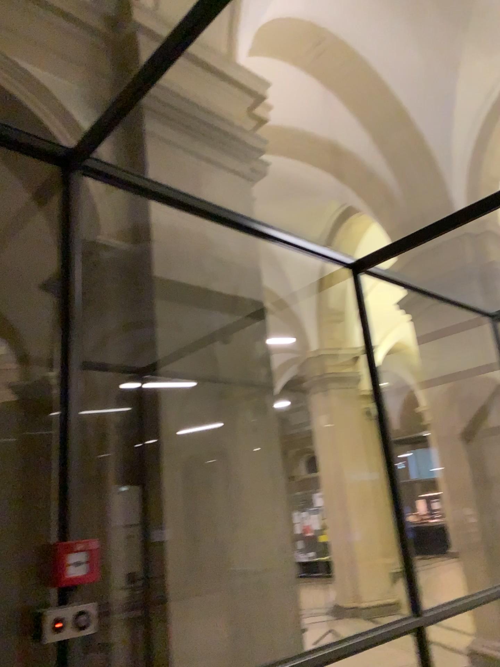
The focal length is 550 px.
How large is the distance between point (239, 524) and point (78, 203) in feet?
6.60

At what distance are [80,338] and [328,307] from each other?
1510 mm

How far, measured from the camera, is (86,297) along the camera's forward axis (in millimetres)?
3189

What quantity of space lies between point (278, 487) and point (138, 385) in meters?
0.93

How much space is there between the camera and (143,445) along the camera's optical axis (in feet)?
9.02

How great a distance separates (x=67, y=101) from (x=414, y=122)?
143cm

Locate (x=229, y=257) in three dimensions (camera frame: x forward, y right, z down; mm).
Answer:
(3318, -118, -409)

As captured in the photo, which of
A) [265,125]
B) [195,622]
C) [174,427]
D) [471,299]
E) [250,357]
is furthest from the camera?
[471,299]

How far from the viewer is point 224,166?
101 inches

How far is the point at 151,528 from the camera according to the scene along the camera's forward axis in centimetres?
259

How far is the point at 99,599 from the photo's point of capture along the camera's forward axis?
7.48 ft

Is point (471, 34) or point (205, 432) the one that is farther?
point (205, 432)

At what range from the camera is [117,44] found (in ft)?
6.15

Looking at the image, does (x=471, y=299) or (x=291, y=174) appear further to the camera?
(x=471, y=299)

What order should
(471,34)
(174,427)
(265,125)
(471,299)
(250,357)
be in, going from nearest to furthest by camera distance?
(471,34), (265,125), (174,427), (250,357), (471,299)

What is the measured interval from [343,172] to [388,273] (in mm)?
1197

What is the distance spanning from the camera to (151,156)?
2.45m

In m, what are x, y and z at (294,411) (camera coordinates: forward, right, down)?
(3.17, 0.26, 0.49)

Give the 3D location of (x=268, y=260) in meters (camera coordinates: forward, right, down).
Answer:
(3.47, 0.12, -0.41)

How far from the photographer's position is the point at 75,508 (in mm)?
2697

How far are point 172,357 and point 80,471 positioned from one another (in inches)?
28.9

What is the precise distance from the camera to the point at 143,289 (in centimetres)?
298
